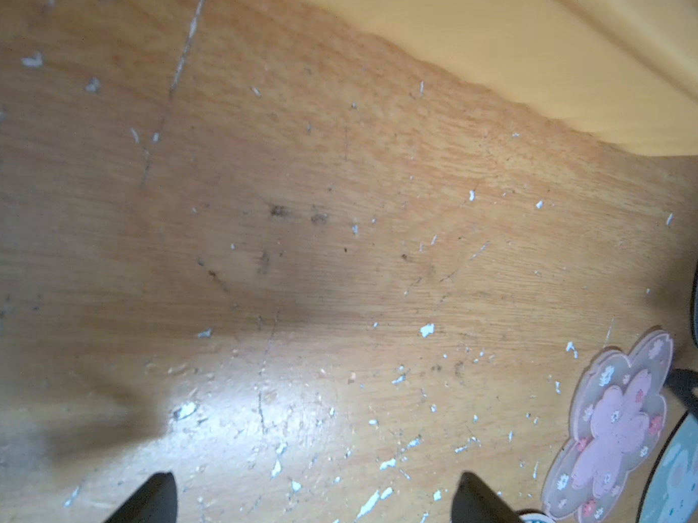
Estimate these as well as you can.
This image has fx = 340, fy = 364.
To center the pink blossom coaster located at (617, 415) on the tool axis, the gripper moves 23.9 centimetres to the right and 10.3 centimetres down.
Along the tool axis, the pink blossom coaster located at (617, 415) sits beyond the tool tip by 12.6 centimetres.
